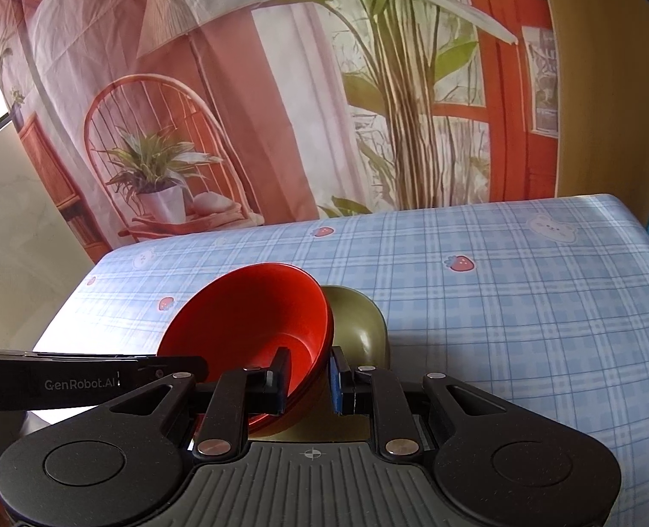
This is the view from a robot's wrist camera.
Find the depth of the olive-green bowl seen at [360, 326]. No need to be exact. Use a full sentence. The olive-green bowl seen at [360, 326] is at a depth of 22 cm.
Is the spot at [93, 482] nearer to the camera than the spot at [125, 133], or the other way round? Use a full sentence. For the spot at [125, 133] versus the spot at [93, 482], closer to the camera is the spot at [93, 482].
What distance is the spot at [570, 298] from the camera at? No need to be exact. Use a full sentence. The depth of the spot at [570, 298] is 23 cm.
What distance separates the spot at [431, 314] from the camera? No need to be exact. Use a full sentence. The range from the camera to the spot at [431, 314] is 27 cm.
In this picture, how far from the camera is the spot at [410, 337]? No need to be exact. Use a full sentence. The depth at the spot at [410, 337] is 26 cm.
